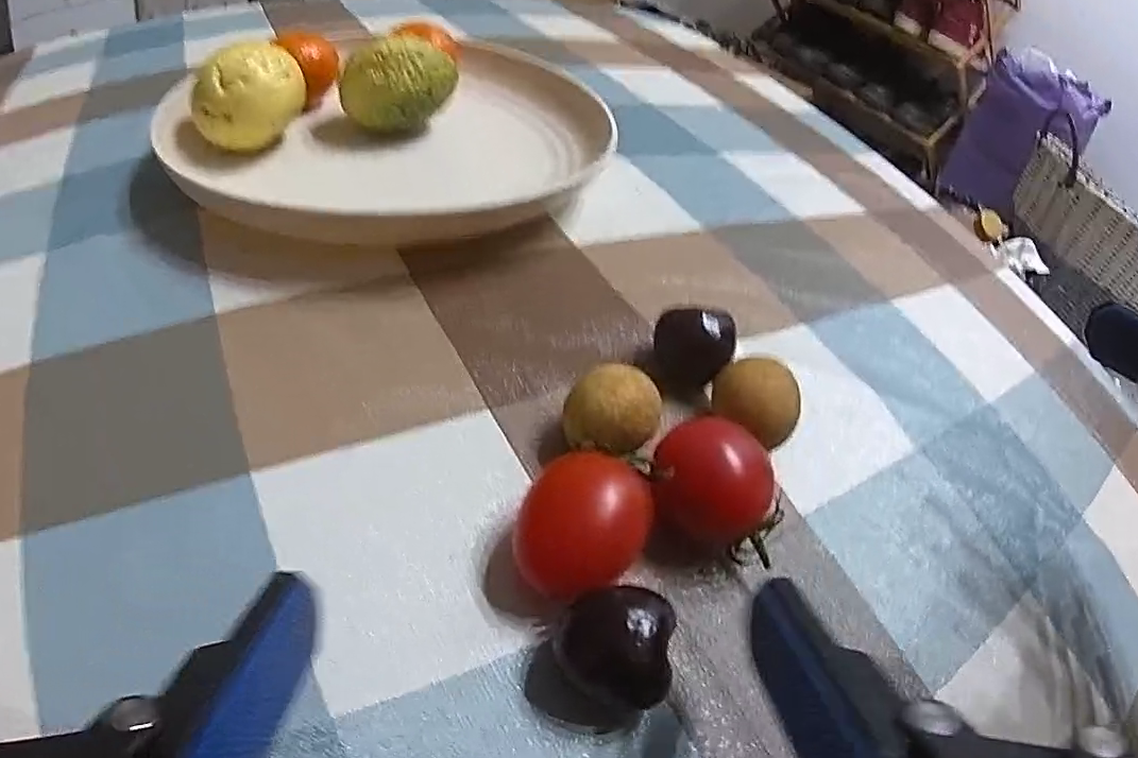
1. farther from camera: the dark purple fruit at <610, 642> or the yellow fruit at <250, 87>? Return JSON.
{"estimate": "yellow fruit"}
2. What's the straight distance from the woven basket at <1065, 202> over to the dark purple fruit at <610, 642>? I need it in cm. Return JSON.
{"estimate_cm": 110.6}
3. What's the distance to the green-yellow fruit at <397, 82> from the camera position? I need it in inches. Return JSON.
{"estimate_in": 9.6}
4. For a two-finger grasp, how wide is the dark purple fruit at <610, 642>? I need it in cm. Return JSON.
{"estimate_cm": 2.2}
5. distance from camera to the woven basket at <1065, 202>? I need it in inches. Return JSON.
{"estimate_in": 29.3}
